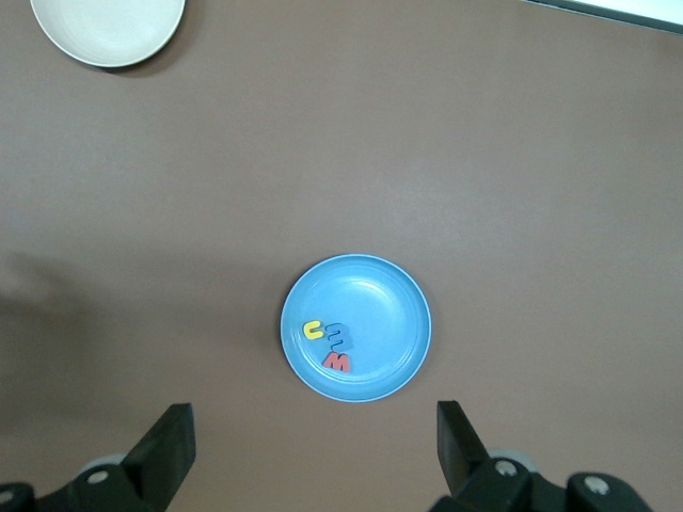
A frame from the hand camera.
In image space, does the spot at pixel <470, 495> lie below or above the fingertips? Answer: below
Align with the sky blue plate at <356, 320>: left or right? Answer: right
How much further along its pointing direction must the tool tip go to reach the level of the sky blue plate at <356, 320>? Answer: ~0.389 m
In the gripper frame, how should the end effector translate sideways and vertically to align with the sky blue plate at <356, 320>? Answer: 0.032 m right / 0.070 m down
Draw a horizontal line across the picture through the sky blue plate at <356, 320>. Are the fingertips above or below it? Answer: below
